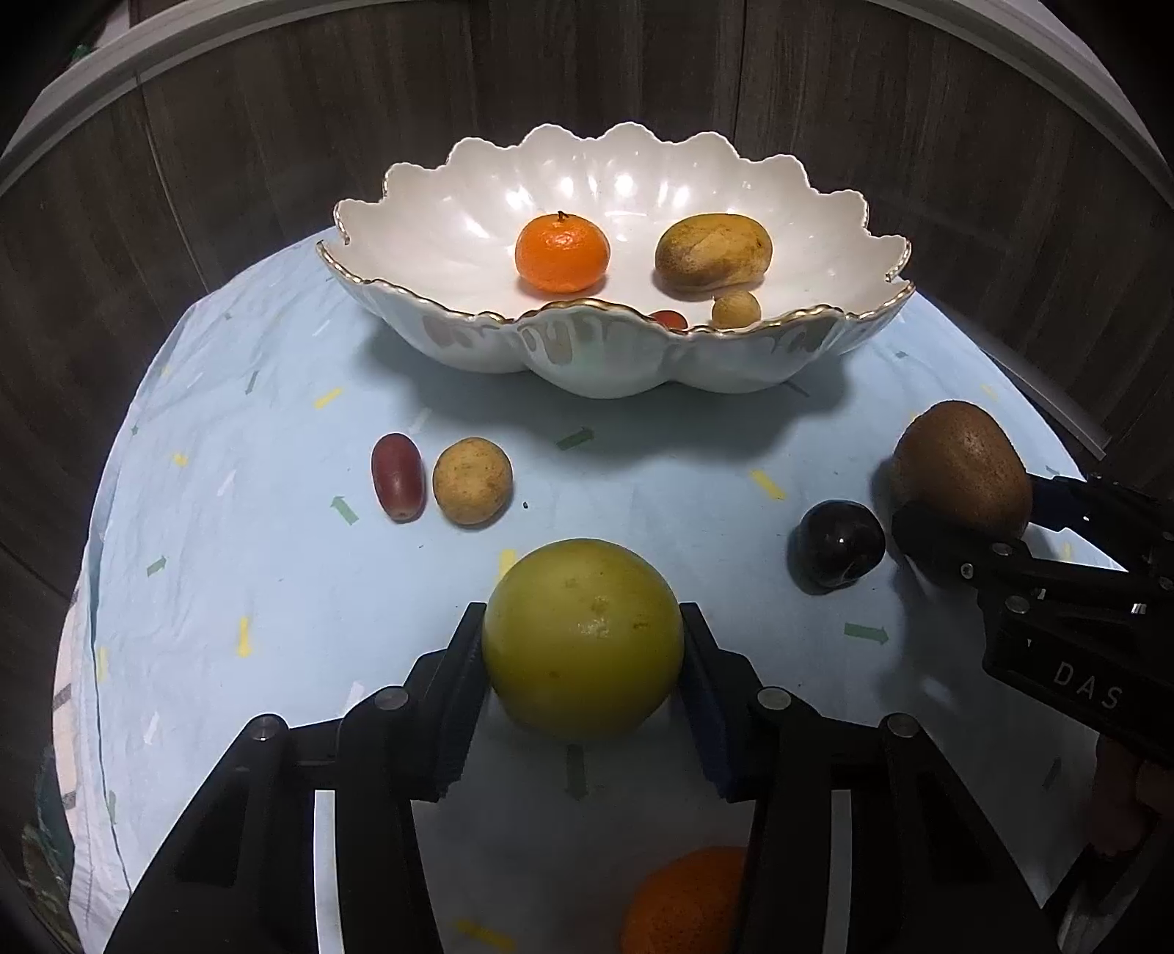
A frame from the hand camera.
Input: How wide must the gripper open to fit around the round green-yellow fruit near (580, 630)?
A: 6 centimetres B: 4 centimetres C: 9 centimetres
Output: B
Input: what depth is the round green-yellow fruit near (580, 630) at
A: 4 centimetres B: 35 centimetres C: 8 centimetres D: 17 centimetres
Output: C
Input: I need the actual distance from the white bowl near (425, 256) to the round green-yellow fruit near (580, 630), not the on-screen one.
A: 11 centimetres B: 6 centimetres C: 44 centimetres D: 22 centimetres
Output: D
